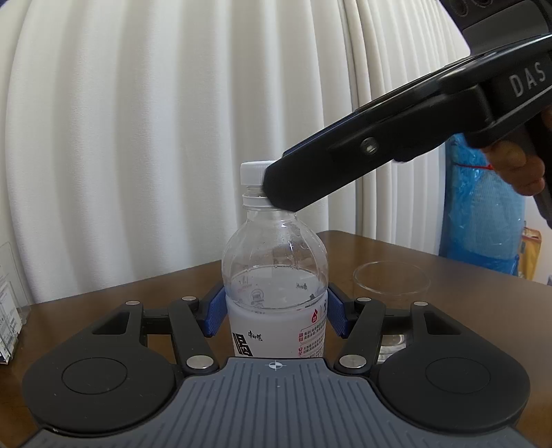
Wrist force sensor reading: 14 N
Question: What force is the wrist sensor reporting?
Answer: The wrist sensor is reporting 14 N.

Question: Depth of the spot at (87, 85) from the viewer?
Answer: approx. 31.9 centimetres

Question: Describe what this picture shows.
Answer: A gripper's view of a clear bottle with a white cap on a brown surface, with a white pleated backdrop behind it and part of a black device at the upper right.

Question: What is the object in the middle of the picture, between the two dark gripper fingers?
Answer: It is a clear bottle with a white cap.

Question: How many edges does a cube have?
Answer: Twelve edges

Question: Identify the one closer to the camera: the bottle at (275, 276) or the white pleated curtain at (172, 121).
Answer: the bottle

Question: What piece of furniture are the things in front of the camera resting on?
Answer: Table

